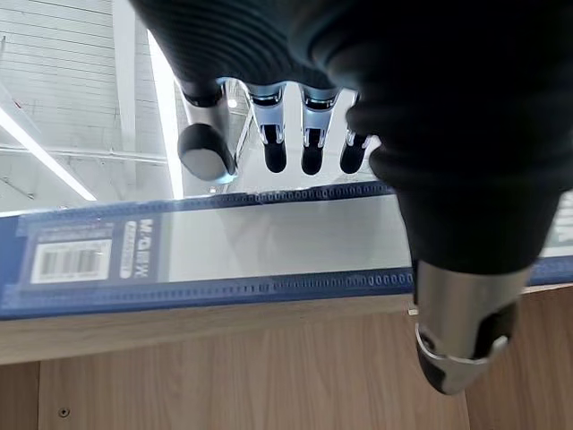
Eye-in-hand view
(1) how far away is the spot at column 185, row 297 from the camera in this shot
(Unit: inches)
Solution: The range from the camera to the spot at column 185, row 297 is 4.7 in.
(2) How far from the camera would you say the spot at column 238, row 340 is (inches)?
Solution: The camera is separated from the spot at column 238, row 340 by 17.2 in.
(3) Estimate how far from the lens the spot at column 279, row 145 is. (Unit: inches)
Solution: The spot at column 279, row 145 appears at a camera distance of 6.8 in.
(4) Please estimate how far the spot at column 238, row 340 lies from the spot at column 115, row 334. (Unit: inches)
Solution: The straight-line distance between the spot at column 238, row 340 and the spot at column 115, row 334 is 13.3 in.
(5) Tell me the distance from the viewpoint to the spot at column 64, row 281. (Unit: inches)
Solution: The spot at column 64, row 281 sits 4.5 in from the camera.
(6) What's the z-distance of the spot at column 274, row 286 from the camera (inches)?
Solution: The camera sees the spot at column 274, row 286 at a depth of 4.7 in.
